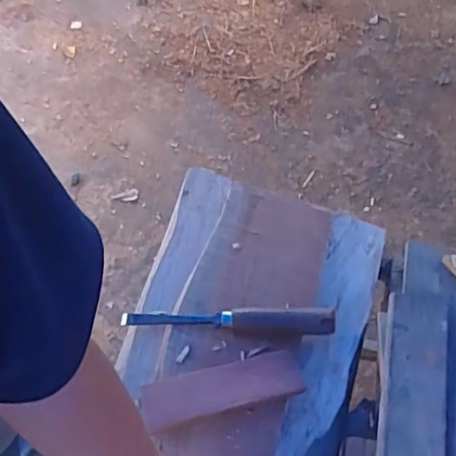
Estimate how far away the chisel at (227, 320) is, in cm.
70.9
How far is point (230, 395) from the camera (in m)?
0.651
